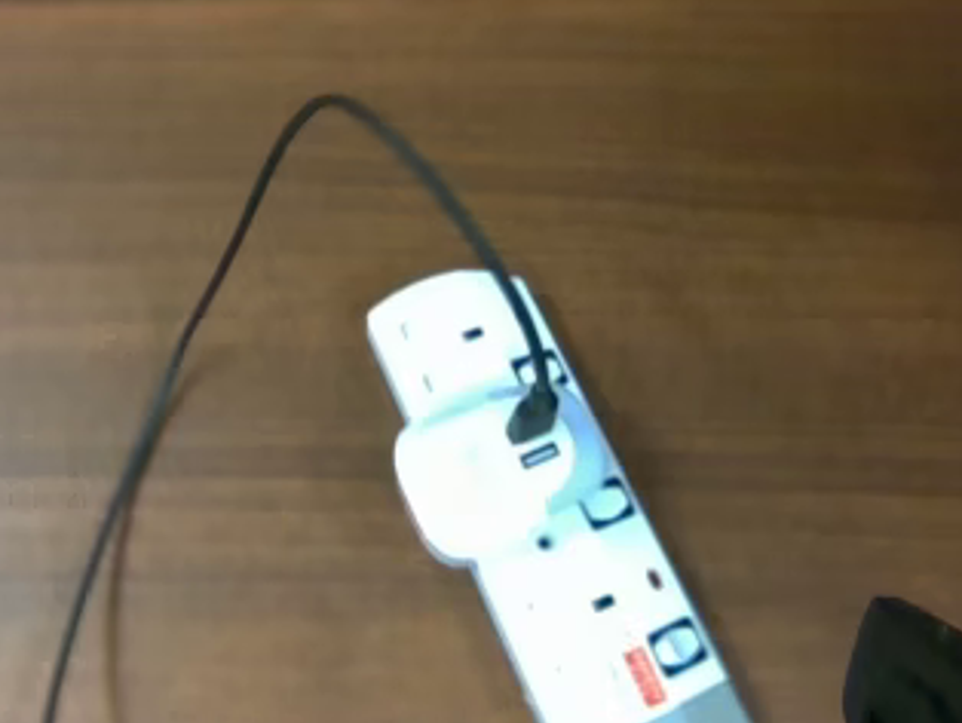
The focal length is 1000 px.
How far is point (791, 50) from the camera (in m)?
0.46
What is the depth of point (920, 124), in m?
0.45
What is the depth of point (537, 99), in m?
0.46
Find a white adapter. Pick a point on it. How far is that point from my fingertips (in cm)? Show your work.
Where the fingertips would meet: at (367, 644), depth ≈ 9.5 cm
White adapter: at (525, 510), depth ≈ 33.0 cm
Ahead = object depth − fingertip depth = 33.0 − 9.5 = 23.5 cm
Right of the fingertips ≈ 5.2 cm
Down from the fingertips ≈ 4.2 cm
Total distance = √(ahead² + right² + down²) = √(23.5² + 5.2² + 4.2²) = 24.4 cm
